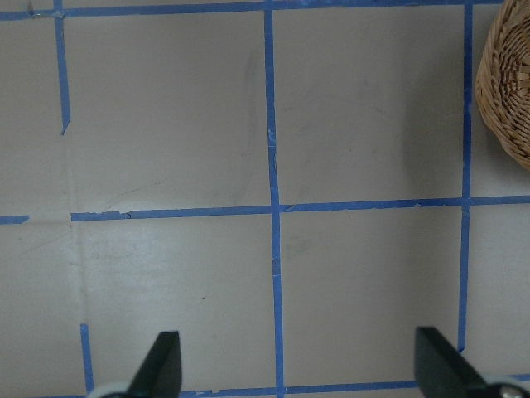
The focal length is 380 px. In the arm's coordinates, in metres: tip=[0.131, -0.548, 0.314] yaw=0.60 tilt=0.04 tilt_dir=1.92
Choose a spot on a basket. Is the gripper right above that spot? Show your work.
Basket: at (493, 82)
Going straight down, the gripper lands at: (275, 232)
Gap right in the picture: about 0.224 m
Gap up in the picture: about 0.162 m
Picture right, in the arm's axes = (cos(yaw), sin(yaw)) = (cos(0.60), sin(0.60)) = (0.825, 0.565)
Picture up, in the arm's axes = (-sin(yaw), cos(yaw)) = (-0.565, 0.825)
Move = gap right * picture right + gap up * picture up = 0.224 * (0.825, 0.565) + 0.162 * (-0.565, 0.825) = (0.093, 0.260) m
Target = tip + move = (0.131, -0.548) + (0.093, 0.260) = (0.224, -0.288) m
Distance to move = sqrt(0.093^2 + 0.260^2) = 0.276 m
Lined up (within 0.02 m)? 0.276 >= 0.02, so no
